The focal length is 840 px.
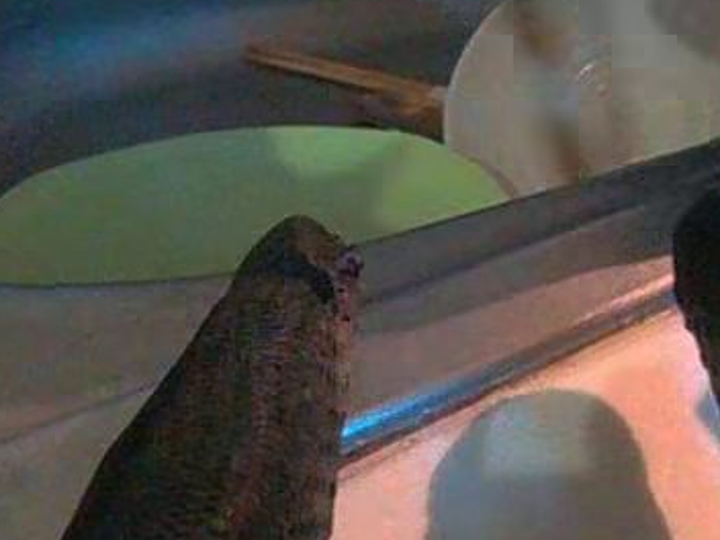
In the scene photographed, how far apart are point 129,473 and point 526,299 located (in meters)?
0.075

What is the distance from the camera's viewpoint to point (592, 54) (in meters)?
0.400

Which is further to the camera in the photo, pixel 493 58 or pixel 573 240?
pixel 493 58

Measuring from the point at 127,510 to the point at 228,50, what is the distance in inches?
16.93

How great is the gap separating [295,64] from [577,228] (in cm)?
34.6

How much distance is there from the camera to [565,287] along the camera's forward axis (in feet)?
0.423

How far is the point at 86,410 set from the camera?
112mm

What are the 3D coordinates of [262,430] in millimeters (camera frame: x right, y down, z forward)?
(-8, 13, 70)

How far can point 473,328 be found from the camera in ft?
0.404

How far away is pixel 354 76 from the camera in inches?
17.82

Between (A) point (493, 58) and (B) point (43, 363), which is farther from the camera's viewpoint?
(A) point (493, 58)

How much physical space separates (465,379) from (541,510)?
21 millimetres

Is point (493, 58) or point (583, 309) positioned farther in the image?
point (493, 58)

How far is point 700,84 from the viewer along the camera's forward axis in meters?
0.361

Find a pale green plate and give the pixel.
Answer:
(205, 201)

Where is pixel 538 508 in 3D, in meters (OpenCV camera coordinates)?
(0.025, 0.034, 0.117)

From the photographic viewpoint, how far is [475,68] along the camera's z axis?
1.378 ft

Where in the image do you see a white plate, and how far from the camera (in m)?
(612, 76), 0.394 m

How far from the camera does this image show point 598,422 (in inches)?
4.93
